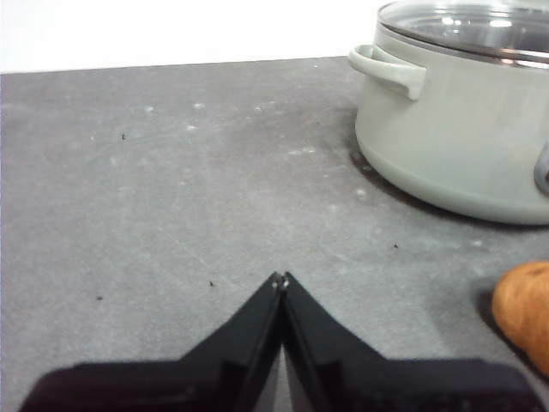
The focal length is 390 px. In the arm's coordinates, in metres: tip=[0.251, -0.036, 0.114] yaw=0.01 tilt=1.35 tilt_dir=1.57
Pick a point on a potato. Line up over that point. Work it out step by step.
Potato: pixel (524, 311)
Where the gripper would land: below the picture
Offset right in the picture ≈ 0.141 m
Offset up in the picture ≈ 0.057 m
Picture right, in the arm's axes = (cos(yaw), sin(yaw)) = (cos(0.01), sin(0.01)) = (1.000, 0.010)
Picture up, in the arm's axes = (-sin(yaw), cos(yaw)) = (-0.010, 1.000)
Move = offset right * picture right + offset up * picture up = 0.141 * (1.000, 0.010) + 0.057 * (-0.010, 1.000) = (0.140, 0.058) m
Goal = tip + move = (0.251, -0.036) + (0.140, 0.058) = (0.391, 0.022) m
Distance to move = sqrt(0.140^2 + 0.058^2) = 0.152 m
Lined up before the move (within 0.02 m)? 0.152 >= 0.02, so no
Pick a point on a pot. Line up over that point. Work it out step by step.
Pot: pixel (459, 111)
Where the gripper would land: below the picture
Offset right in the picture ≈ 0.128 m
Offset up in the picture ≈ 0.174 m
Picture right, in the arm's axes = (cos(yaw), sin(yaw)) = (cos(0.01), sin(0.01)) = (1.000, 0.010)
Picture up, in the arm's axes = (-sin(yaw), cos(yaw)) = (-0.010, 1.000)
Move = offset right * picture right + offset up * picture up = 0.128 * (1.000, 0.010) + 0.174 * (-0.010, 1.000) = (0.126, 0.175) m
Goal = tip + move = (0.251, -0.036) + (0.126, 0.175) = (0.377, 0.139) m
Distance to move = sqrt(0.126^2 + 0.175^2) = 0.216 m
Lined up before the move (within 0.02 m)? 0.216 >= 0.02, so no
